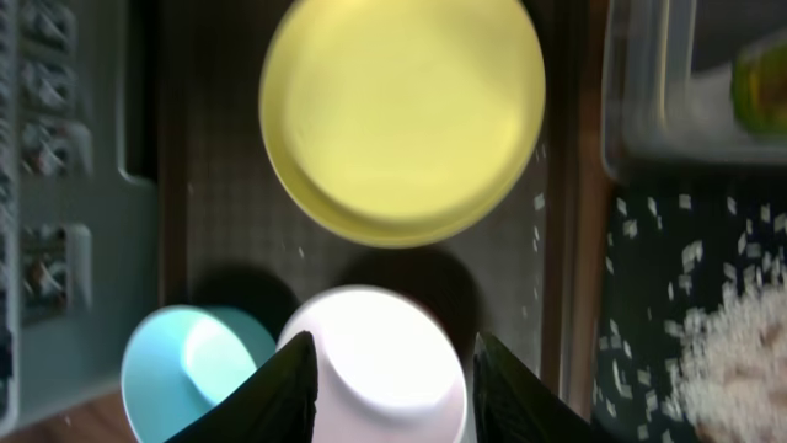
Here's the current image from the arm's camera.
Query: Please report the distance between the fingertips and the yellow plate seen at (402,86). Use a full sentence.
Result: Measured at the fingertips, my distance to the yellow plate is 0.212 m.
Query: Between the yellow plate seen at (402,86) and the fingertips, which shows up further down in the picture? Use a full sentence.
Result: In the picture, the fingertips appear further down.
